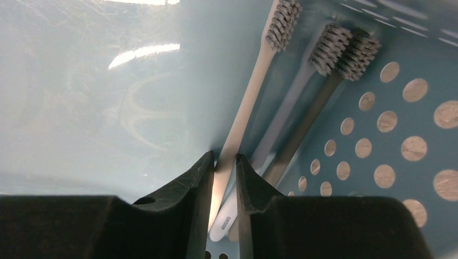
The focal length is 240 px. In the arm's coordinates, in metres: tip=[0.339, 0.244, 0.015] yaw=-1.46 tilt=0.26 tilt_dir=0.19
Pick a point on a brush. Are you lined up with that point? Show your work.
Brush: at (277, 21)
Spot straight below the gripper: (224, 157)
Gap right in the picture ≈ 0.025 m
Gap up in the picture ≈ 0.081 m
Picture right, in the arm's axes = (cos(yaw), sin(yaw)) = (cos(-1.46), sin(-1.46)) = (0.111, -0.994)
Picture up, in the arm's axes = (-sin(yaw), cos(yaw)) = (0.994, 0.111)
Move = gap right × picture right + gap up × picture up = 0.025 × (0.111, -0.994) + 0.081 × (0.994, 0.111) = (0.083, -0.016) m
New position = tip + move = (0.339, 0.244) + (0.083, -0.016) = (0.422, 0.228) m
Distance to move = √(0.083² + (-0.016)²) = 0.085 m
Lined up (within 0.02 m)? 0.085 ≥ 0.02, so no
